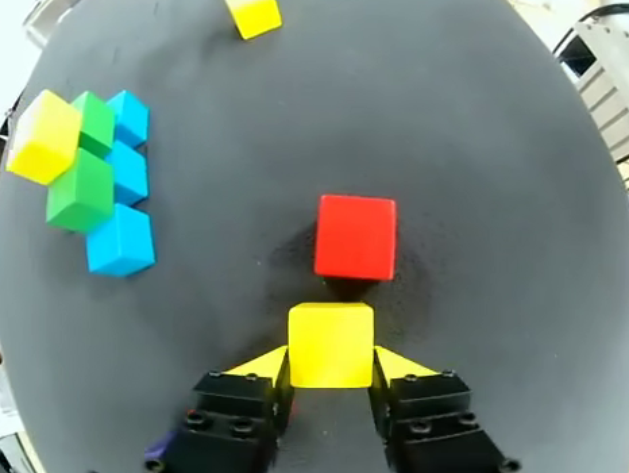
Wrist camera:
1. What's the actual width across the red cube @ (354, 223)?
Around 2.9cm
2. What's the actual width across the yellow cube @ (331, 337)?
Around 2.9cm
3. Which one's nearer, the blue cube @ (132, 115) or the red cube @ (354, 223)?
The red cube
